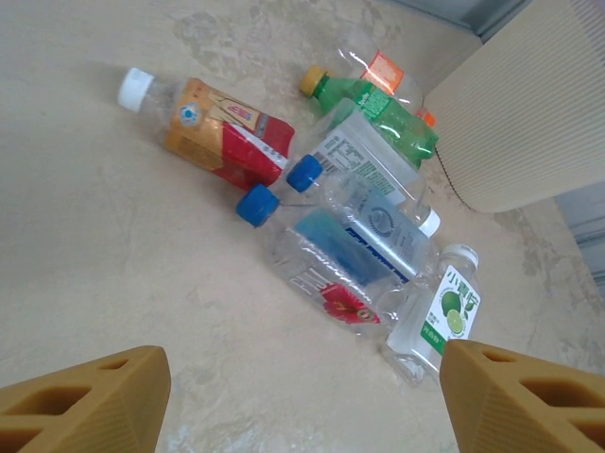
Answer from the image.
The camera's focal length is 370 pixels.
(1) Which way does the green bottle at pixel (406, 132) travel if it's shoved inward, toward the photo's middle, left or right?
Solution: left
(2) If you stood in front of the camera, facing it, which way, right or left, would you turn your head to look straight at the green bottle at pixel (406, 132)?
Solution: left
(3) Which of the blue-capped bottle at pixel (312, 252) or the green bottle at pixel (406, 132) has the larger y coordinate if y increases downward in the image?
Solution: the blue-capped bottle
